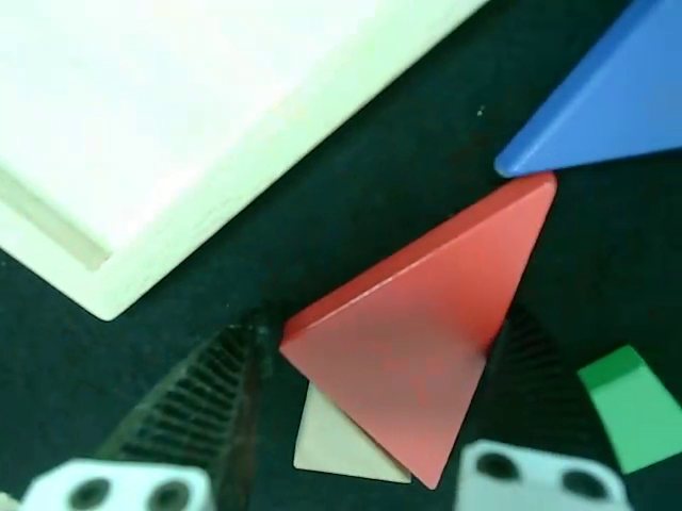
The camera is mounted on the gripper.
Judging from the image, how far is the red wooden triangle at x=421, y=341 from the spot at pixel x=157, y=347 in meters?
0.069

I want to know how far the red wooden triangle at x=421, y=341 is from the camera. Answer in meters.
0.113

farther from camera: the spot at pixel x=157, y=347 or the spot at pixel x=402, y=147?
spot at pixel x=157, y=347

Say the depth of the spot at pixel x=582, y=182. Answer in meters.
0.102

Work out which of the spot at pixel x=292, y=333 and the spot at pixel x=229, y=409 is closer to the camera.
spot at pixel x=229, y=409

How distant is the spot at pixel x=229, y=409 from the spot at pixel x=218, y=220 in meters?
0.039

